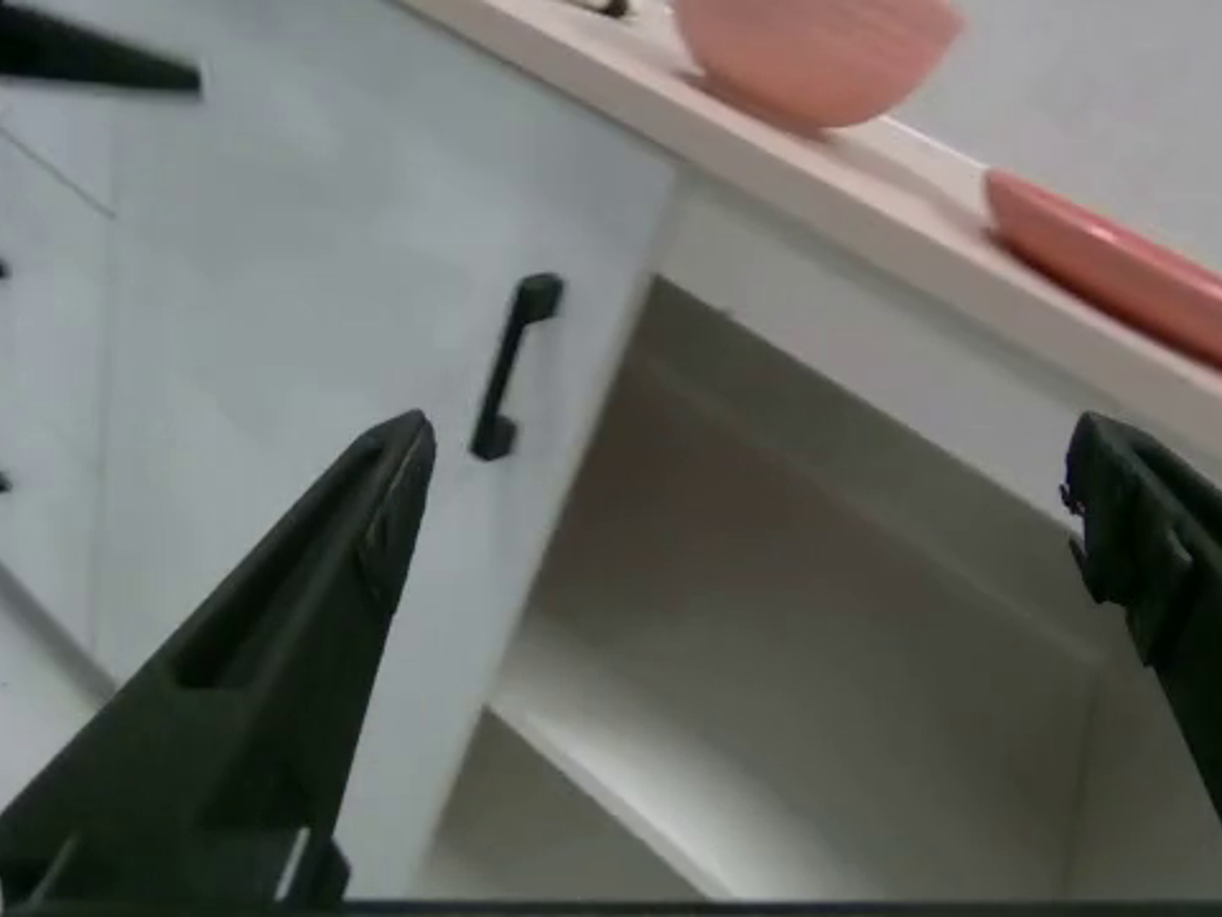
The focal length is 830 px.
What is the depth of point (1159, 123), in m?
0.723
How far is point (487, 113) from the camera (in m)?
0.372
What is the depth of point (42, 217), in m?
0.634
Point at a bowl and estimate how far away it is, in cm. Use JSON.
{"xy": [813, 47], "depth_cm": 33.5}
